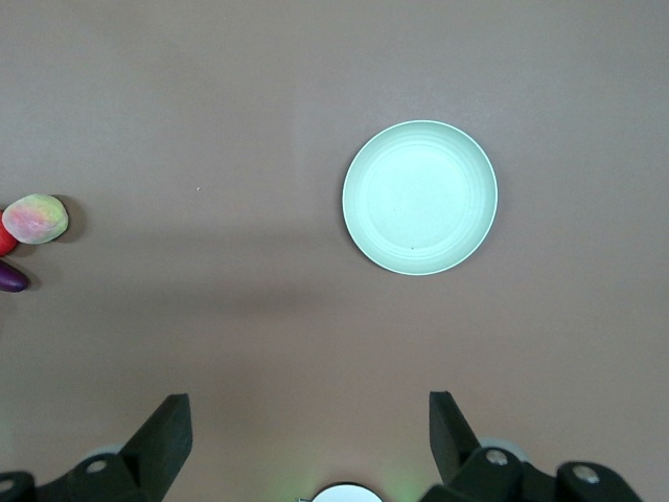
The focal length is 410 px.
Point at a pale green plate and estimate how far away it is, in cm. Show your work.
Position in the image: (421, 183)
Endpoints: (343, 197), (497, 197)
Span in pixels = 497 - 343 = 154 px
Physical span ≈ 22.4 cm
Depth = focal length · physical span / span in pixels = 410 · 22.4 / 154 = 59.6 cm
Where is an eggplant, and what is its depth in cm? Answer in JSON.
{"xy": [13, 281], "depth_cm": 63.9}
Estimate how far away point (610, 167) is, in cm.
58.9
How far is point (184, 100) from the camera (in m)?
0.602
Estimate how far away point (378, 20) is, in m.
0.568
